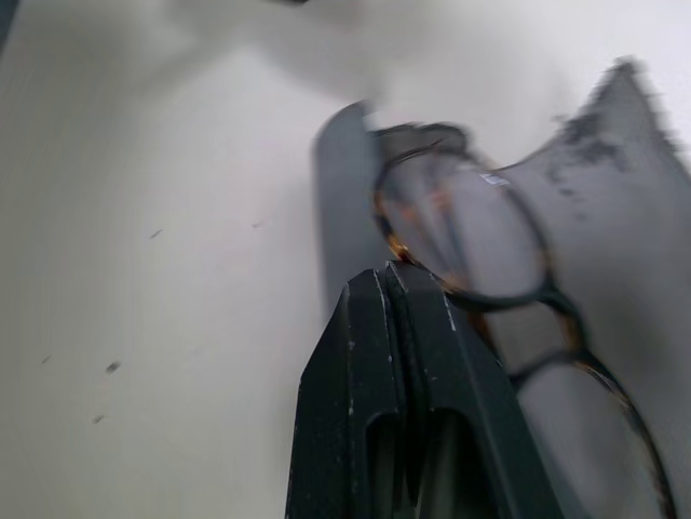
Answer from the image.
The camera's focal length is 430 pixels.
I want to know how far point x=320, y=378 is from the camera.
A: 1.3 inches
B: 0.7 inches
C: 0.4 inches
D: 2.5 inches
=> D: 2.5 inches
Which object lies further away from the lens, point x=215, y=71 or point x=301, y=399?
A: point x=301, y=399
B: point x=215, y=71
=> B: point x=215, y=71
Looking at this photo, is point x=608, y=374 farther from the camera than point x=406, y=369?
A: No
B: Yes
=> B: Yes
